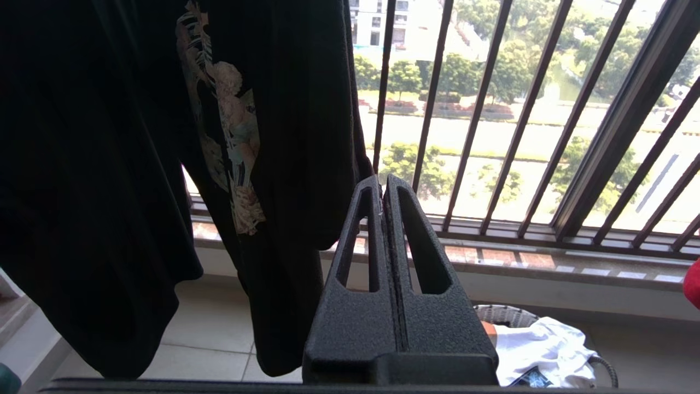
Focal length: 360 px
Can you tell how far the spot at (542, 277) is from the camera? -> 1247 mm
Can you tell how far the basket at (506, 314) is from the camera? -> 1009 mm
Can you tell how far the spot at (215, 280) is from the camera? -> 1467 mm
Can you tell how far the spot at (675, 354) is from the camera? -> 1267 mm
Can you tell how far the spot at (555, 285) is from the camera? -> 1271 mm
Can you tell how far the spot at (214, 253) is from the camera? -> 1338 mm
